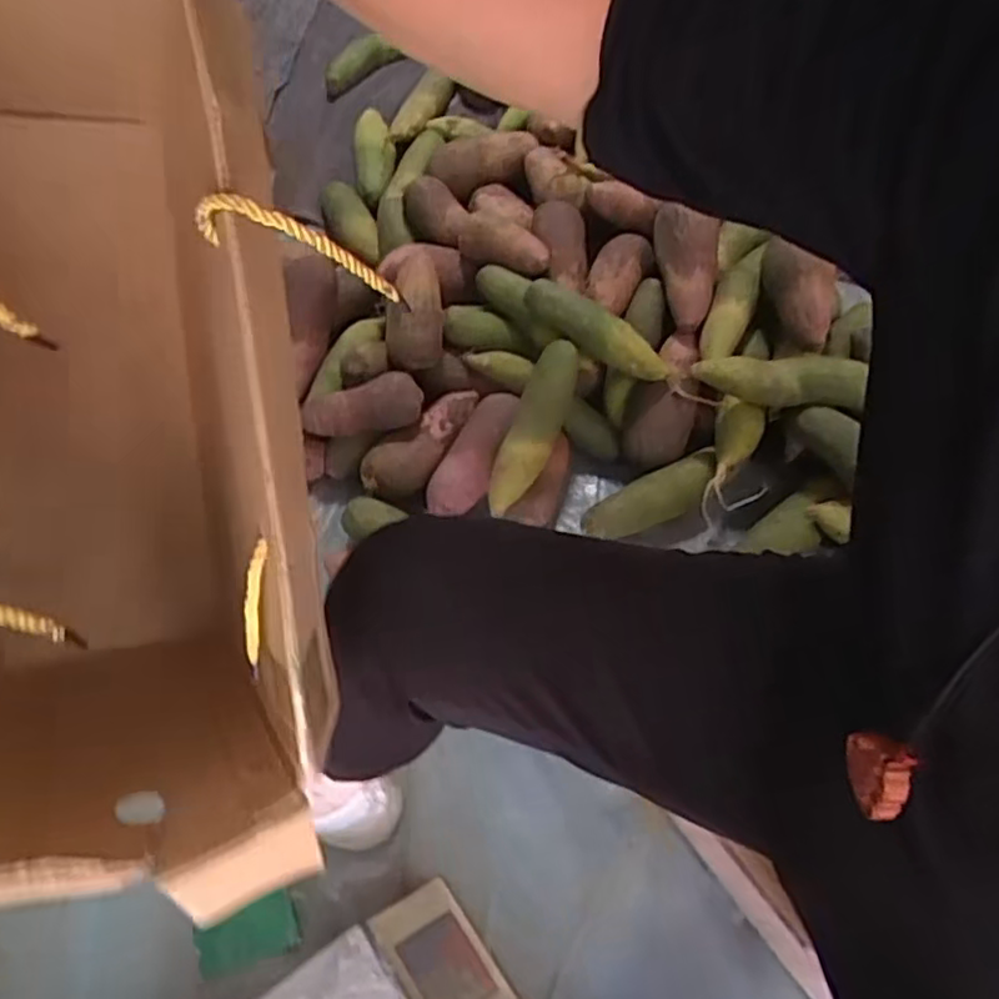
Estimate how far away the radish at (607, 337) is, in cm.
92.0
